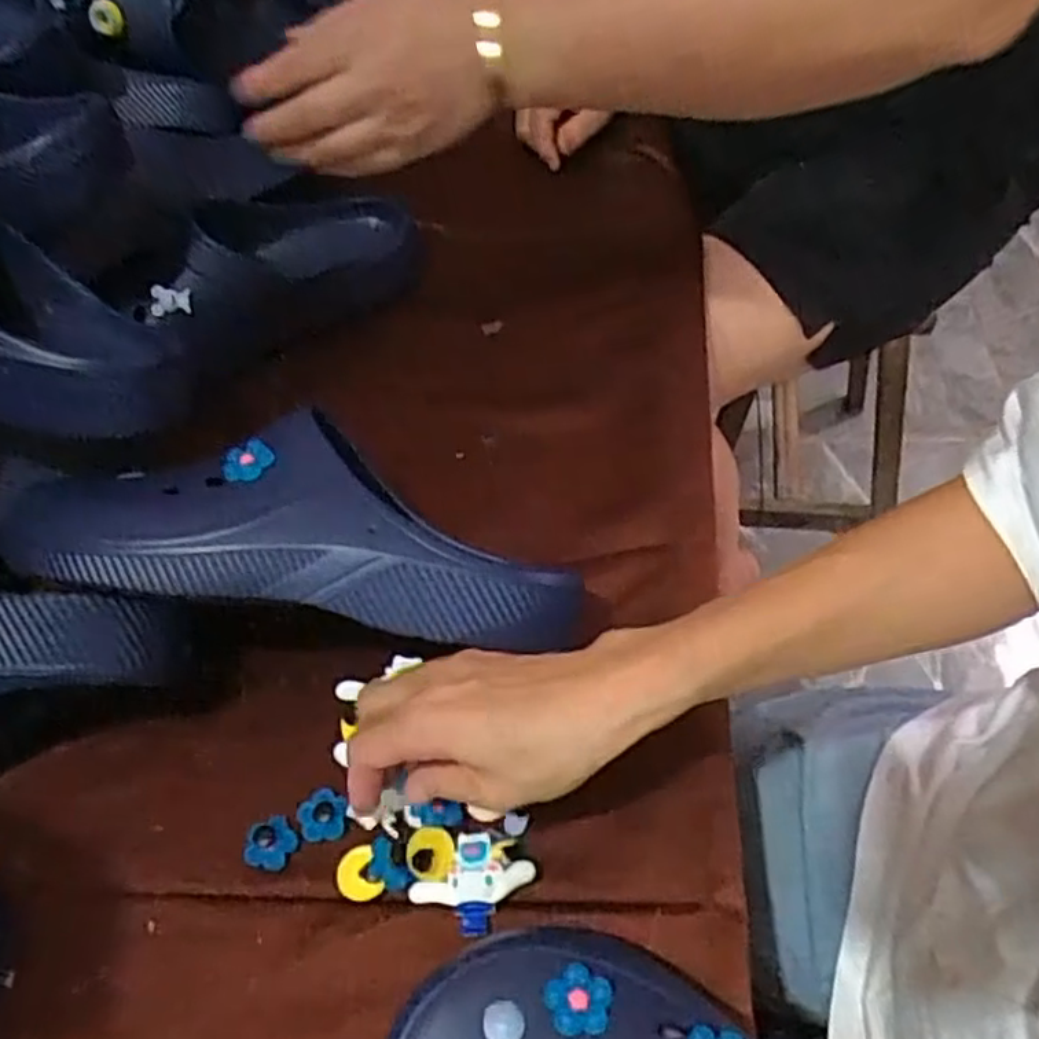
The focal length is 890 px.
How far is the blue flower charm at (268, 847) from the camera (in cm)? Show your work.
Edges: (244, 843), (300, 843)
Physical size ≈ 2.7 cm
Size in the image = 300 - 244 = 56 px
Depth = focal length * physical size / size in the image = 890 * 2.7 / 56 = 42.9 cm
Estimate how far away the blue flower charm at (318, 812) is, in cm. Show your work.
Edges: (322, 788), (322, 843)
Physical size ≈ 2.7 cm
Size in the image = 843 - 788 = 55 px
Depth = focal length * physical size / size in the image = 890 * 2.7 / 55 = 43.7 cm
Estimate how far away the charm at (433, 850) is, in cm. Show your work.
Edges: (430, 826), (430, 881)
Physical size ≈ 2.5 cm
Size in the image = 881 - 826 = 55 px
Depth = focal length * physical size / size in the image = 890 * 2.5 / 55 = 40.5 cm
